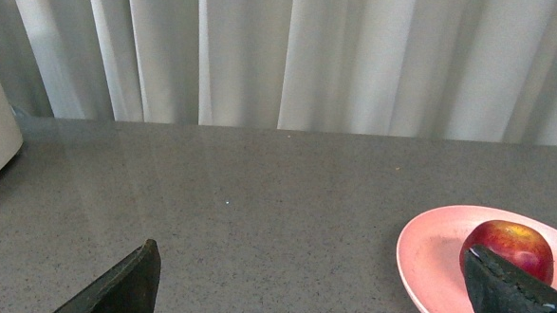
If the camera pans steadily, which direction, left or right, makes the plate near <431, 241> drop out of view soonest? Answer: left
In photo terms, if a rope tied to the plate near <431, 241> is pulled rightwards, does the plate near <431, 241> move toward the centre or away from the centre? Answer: away from the centre
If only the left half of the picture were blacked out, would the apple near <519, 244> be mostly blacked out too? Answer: no
